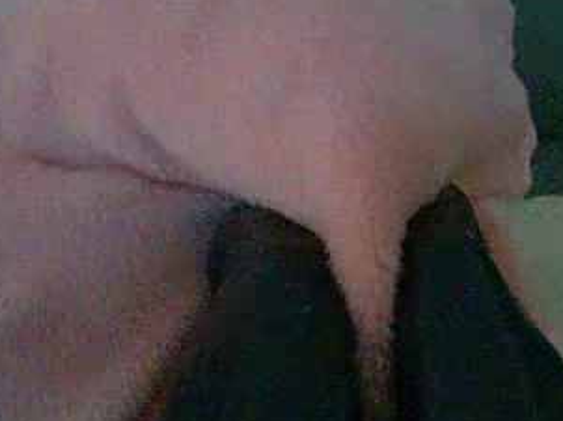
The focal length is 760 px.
camera-to-point at <399, 239> distance (inches) ... 2.8
range to the pink cover @ <60, 125> (inches) ... 4.1
depth reading for the point at <140, 231> (inches) ... 3.6
